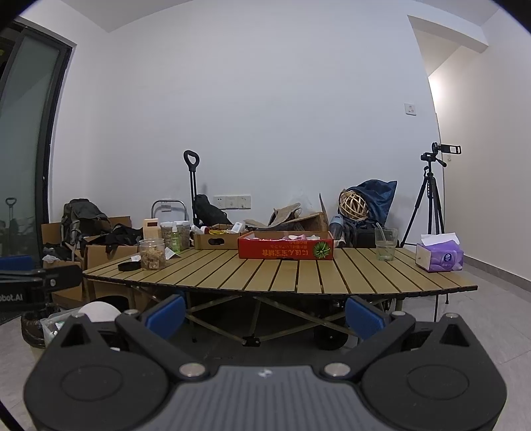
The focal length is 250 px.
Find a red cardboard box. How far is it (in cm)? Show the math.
Location: (285, 249)
Endpoints: (237, 246), (334, 246)
Size in the image = 334 - 237 = 97 px
Real size ≈ 32.2 cm
Distance = focal length * real size / size in the image = 250 * 32.2 / 97 = 83.0 cm
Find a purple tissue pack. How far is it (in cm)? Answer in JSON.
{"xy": [440, 257], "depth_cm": 56.9}
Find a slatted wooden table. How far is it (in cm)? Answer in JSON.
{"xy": [282, 275], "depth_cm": 64.8}
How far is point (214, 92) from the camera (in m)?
1.527
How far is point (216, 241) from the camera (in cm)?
102.9
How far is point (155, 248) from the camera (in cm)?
71.1
